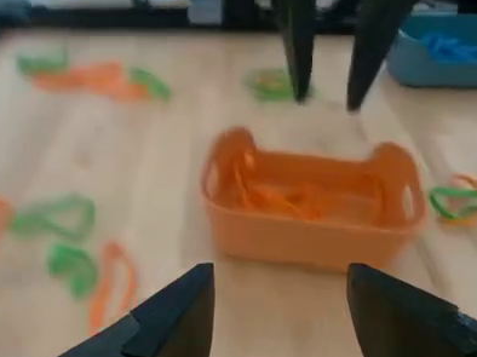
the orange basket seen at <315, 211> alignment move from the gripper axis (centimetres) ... 4.6 right, then 5.1 down
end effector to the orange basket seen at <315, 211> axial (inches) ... 8.5
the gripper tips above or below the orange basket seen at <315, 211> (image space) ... below
